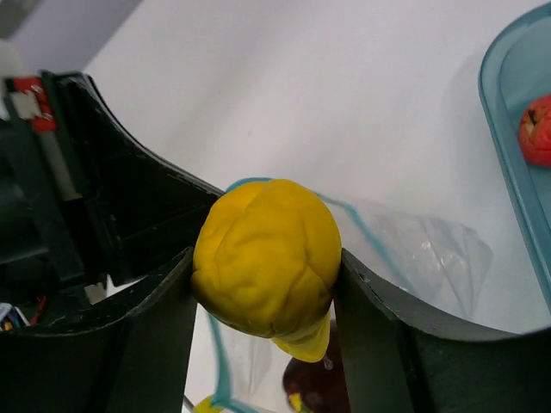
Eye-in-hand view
Operator: What is the depth value of point <295, 307>? Measure in centimeters. Format: JSON
Robot: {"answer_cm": 11}
Operator: quick q: point <408, 41> under 90 cm from the cam? Format: JSON
Robot: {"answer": true}
Operator: Work out how far point <3, 143> is from the camera's viewpoint. Measure in centimeters. Format: JSON
Robot: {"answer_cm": 12}
Operator: distance camera point <340, 70>
Measure in centimeters. Format: JSON
Robot: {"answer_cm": 42}
Operator: What's the distance to point <126, 311> from the camera position? Measure in centimeters. Format: JSON
Robot: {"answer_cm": 8}
Operator: Where along the depth axis is point <343, 352>, counting from the camera? Measure in centimeters. Format: JSON
Robot: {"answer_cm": 12}
Operator: For this image, determine the depth of point <438, 21>. Measure in centimeters. Format: JSON
Robot: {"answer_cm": 40}
